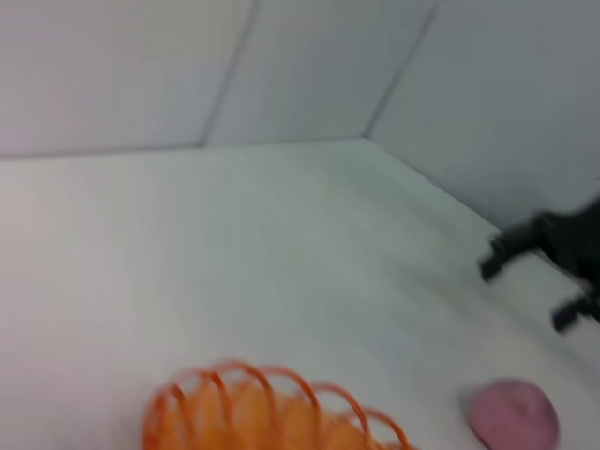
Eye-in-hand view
Operator: Give the pixel coordinates of a pink peach. It may not be in the frame, in which case answer None.
Robot: column 515, row 412
